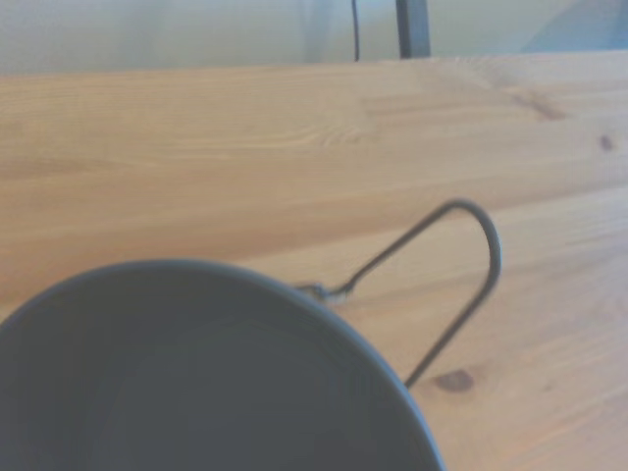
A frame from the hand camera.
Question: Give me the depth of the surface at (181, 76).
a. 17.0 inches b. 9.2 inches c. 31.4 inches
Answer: a. 17.0 inches

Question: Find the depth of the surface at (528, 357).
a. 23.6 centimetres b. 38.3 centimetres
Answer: b. 38.3 centimetres

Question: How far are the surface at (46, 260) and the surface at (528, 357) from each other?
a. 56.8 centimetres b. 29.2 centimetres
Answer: b. 29.2 centimetres

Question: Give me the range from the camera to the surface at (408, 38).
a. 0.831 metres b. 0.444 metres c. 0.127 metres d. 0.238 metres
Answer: a. 0.831 metres

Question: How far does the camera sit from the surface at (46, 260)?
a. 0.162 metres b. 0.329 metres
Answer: b. 0.329 metres

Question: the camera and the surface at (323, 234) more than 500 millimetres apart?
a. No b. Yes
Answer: a. No

